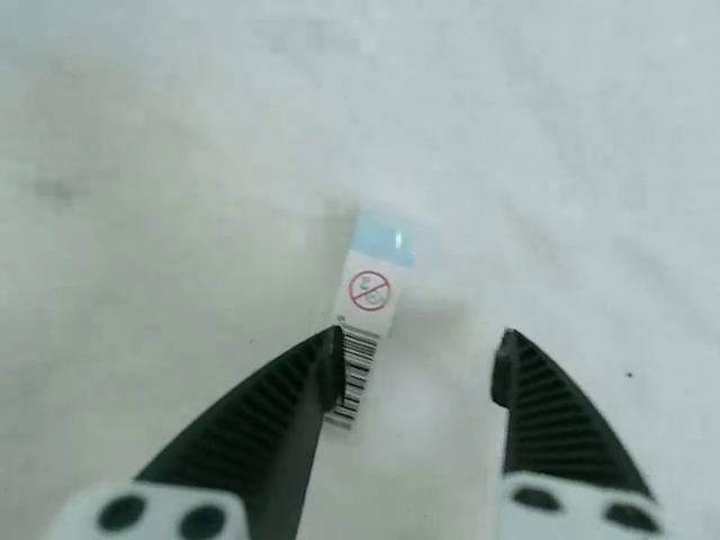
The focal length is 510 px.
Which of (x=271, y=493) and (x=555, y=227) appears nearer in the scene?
(x=271, y=493)

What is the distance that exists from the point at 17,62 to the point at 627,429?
219mm

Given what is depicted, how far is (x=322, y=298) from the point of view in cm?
16.0

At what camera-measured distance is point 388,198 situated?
0.497 ft

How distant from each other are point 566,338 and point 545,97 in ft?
0.232

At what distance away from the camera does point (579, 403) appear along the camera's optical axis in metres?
0.102

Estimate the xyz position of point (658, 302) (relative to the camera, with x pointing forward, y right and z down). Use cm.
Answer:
(15.0, 8.4, 0.9)

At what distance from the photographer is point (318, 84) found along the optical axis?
0.483 feet

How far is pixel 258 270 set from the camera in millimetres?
159

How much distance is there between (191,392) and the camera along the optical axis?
169 mm

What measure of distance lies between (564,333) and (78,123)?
0.162 m

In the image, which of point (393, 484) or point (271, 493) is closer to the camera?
point (271, 493)

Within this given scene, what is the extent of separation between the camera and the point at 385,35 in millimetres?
143

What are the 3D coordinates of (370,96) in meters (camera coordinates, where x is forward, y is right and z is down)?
(0.146, -0.001, -0.050)

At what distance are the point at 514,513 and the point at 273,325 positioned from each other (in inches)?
4.08

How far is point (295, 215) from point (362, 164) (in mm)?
26

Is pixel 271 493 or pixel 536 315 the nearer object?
pixel 271 493

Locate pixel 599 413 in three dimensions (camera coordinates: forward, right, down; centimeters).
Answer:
(9.8, 4.4, 2.8)

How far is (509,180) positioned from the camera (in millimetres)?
147

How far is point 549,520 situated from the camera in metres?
0.074

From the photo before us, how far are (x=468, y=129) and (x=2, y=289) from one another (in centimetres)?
16.0
